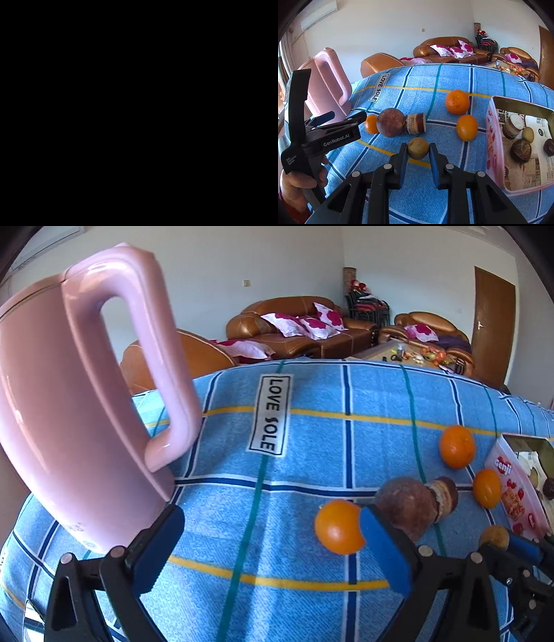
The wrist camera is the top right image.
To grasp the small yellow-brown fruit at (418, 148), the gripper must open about 23 millimetres.
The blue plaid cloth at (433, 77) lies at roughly 230 millimetres from the camera.
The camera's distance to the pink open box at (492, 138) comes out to 114 millimetres.
